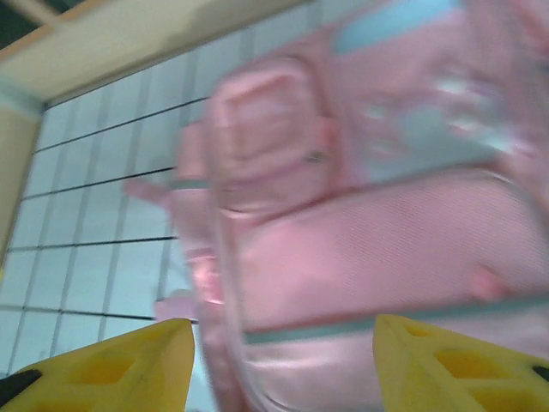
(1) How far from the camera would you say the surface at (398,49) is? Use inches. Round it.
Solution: About 11 inches from the camera.
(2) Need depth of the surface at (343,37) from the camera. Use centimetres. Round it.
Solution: Approximately 32 centimetres.
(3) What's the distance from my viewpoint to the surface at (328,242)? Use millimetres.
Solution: 263 millimetres or so.
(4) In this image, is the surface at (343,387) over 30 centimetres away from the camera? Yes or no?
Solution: No.
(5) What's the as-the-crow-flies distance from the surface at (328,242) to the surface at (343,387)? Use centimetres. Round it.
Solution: About 10 centimetres, straight-line.
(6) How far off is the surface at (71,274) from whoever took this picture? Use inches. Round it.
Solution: The surface at (71,274) sits about 20 inches away.
